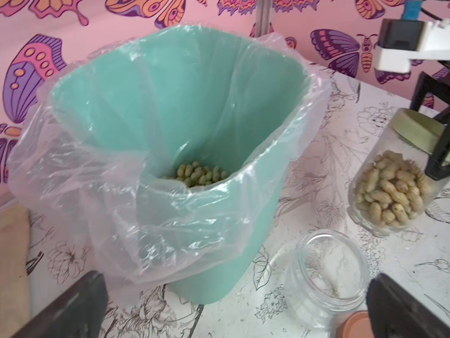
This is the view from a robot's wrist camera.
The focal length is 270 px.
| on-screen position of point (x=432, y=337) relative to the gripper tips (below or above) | below |
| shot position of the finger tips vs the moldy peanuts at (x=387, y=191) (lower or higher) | lower |
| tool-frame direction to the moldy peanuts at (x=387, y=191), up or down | down |
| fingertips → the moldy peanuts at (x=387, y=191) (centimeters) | 27.8 |
